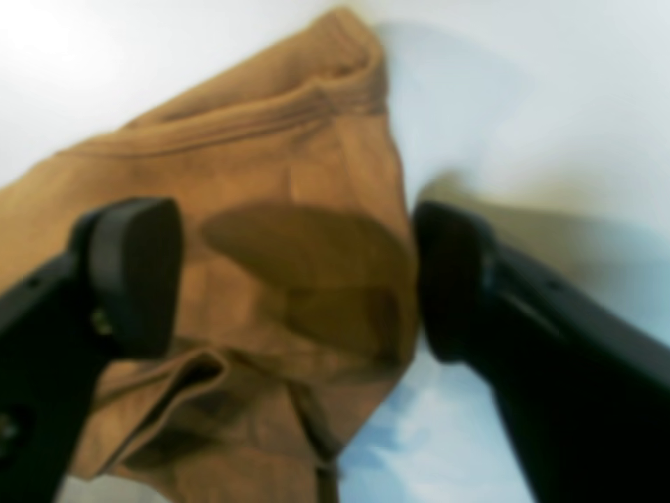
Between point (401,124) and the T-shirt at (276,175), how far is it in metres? About 0.041 m apart.
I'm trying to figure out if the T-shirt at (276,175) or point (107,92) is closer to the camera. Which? The T-shirt at (276,175) is closer.
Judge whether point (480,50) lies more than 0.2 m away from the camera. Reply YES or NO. NO.
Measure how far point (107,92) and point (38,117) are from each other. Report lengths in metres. About 0.037 m.
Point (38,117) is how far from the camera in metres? Depth: 0.145 m.
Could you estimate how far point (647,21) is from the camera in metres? I'd estimate 0.104 m.
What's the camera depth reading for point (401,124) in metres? About 0.117 m.
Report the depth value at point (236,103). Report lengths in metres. The camera is 0.103 m from point (236,103).
